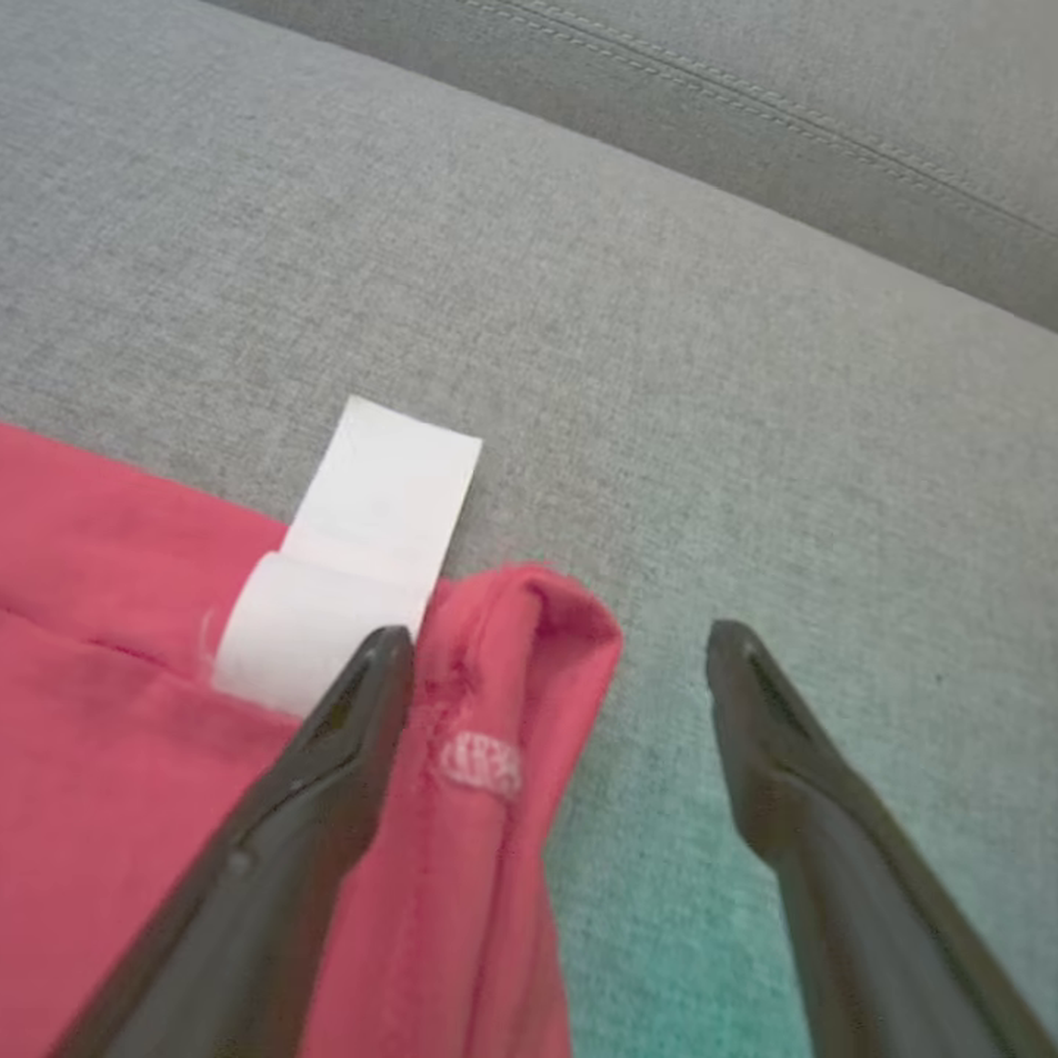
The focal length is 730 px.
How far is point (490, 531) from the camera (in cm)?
13.3
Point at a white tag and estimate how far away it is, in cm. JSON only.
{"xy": [350, 575], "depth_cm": 11.4}
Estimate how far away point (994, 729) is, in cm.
14.1
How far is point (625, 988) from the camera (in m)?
0.11
